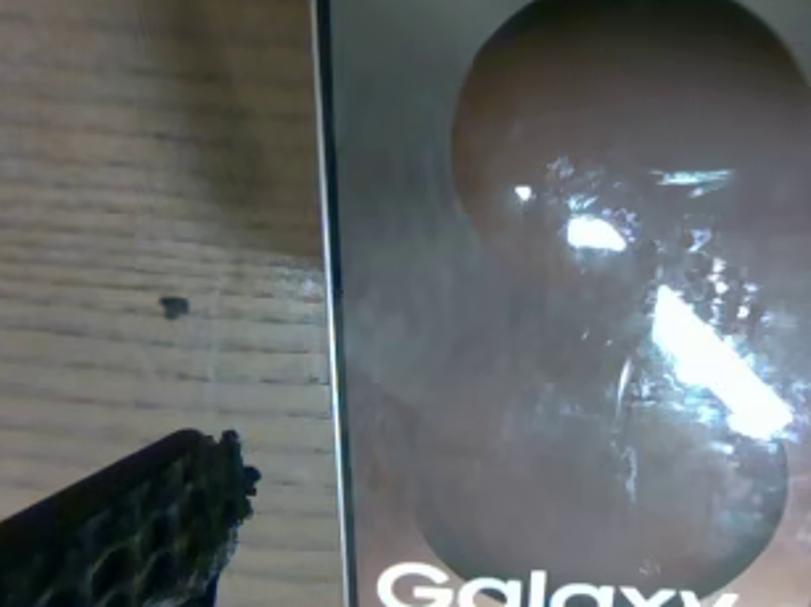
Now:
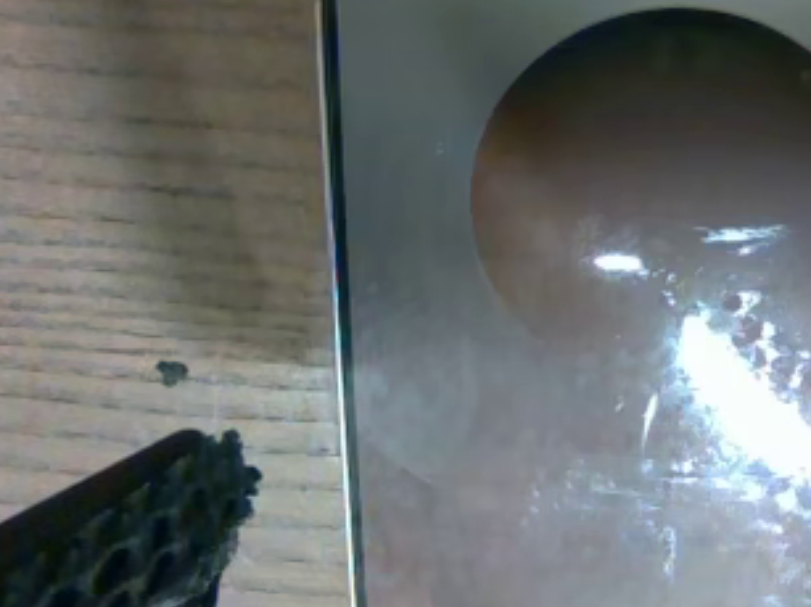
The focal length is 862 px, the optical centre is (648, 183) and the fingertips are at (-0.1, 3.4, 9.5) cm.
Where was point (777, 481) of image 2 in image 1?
[728, 405]
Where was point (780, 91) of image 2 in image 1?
[730, 48]
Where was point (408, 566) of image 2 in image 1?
[392, 483]
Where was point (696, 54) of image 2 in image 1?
[654, 13]
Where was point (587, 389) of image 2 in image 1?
[556, 319]
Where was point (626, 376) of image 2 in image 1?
[591, 308]
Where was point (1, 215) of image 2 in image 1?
[18, 158]
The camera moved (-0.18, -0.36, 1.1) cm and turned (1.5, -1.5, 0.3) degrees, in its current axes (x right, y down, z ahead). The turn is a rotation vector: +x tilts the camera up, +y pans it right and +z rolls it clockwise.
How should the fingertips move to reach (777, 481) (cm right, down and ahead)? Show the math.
Same point in image 1: (728, 405)
Lens distortion: small
With the camera's turn undone = (728, 405) rotated by (-1.5, 1.5, -0.3) degrees = (753, 429)
Disparity in y = 429 - 481 = -52 px
Pixels from centre = 429 - 183 = 246 px
Depth = (focal length · move down - pixels from centre · move ahead) / disparity = (862 · (-0.36) - 246 · 1.1) / (-52) = (-310.32 - 270.6) / (-52) = -580.92 / (-52) = 11.2 cm
Right of the camera = (x - centre x) · depth / focal length = (777 - 648) · 11.2 / 862 = 1.7 cm
Down from the camera = (y - centre y) · depth / focal length = (481 - 183) · 11.2 / 862 = 3.9 cm
Offset = (right, down, depth) - fingertips = (1.7, 3.9, 11.2) - (-0.1, 3.4, 9.5) = (1.8, 0.5, 1.7) cm
Between the fingers? maybe
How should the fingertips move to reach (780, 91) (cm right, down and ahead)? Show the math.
Same point in image 1: (730, 48)
Lens distortion: small
With the camera's turn undone = (730, 48) rotated by (-1.5, 1.5, -0.3) degrees = (752, 70)
Disparity in x = 752 - 780 = -28 px
Pixels from centre = 752 - 648 = 104 px
Depth = (focal length · move right - pixels from centre · move ahead) / disparity = (862 · (-0.18) - 104 · 1.1) / (-28) = (-155.16 - 114.4) / (-28) = -269.56 / (-28) = 9.6 cm
Right of the camera = (x - centre x) · depth / focal length = (780 - 648) · 9.6 / 862 = 1.5 cm
Down from the camera = (y - centre y) · depth / focal length = (91 - 183) · 9.6 / 862 = -1.0 cm
Offset = (right, down, depth) - fingertips = (1.5, -1.0, 9.6) - (-0.1, 3.4, 9.5) = (1.6, -4.4, 0.1) cm
Between the fingers? no
